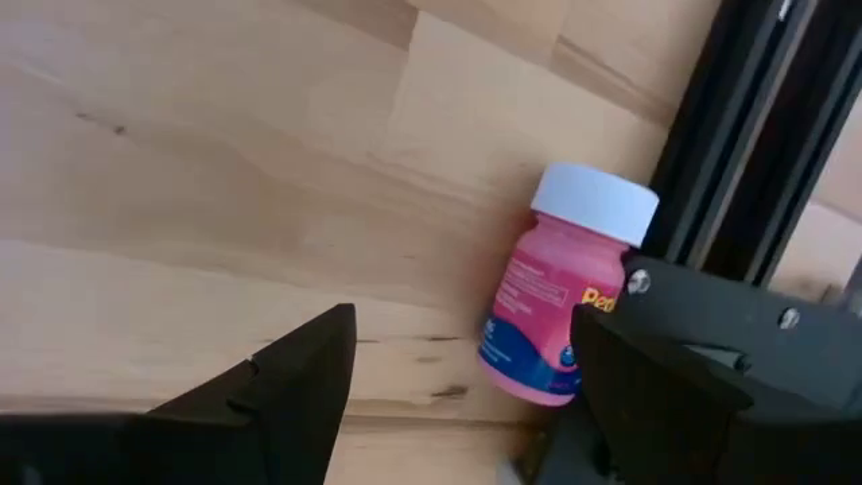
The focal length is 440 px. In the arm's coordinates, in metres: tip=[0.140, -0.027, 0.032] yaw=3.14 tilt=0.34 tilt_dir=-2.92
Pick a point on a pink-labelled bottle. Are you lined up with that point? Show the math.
Pink-labelled bottle: pixel (563, 291)
Going straight down, the gripper lands at: (411, 260)
Offset right in the image ≈ 0.042 m
Offset up in the image ≈ -0.005 m
Image right, in the arm's axes = (cos(yaw), sin(yaw)) = (cos(3.14), sin(3.14)) = (-1.000, 0.002)
Image up, in the arm's axes = (-sin(yaw), cos(yaw)) = (-0.002, -1.000)
Move = offset right * image right + offset up * image up = 0.042 * (-1.000, 0.002) + (-0.005) * (-0.002, -1.000) = (-0.042, 0.005) m
Target = tip + move = (0.140, -0.027) + (-0.042, 0.005) = (0.098, -0.022) m
Distance to move = sqrt((-0.042)^2 + 0.005^2) = 0.042 m
Lined up (within 0.02 m)? 0.042 >= 0.02, so no
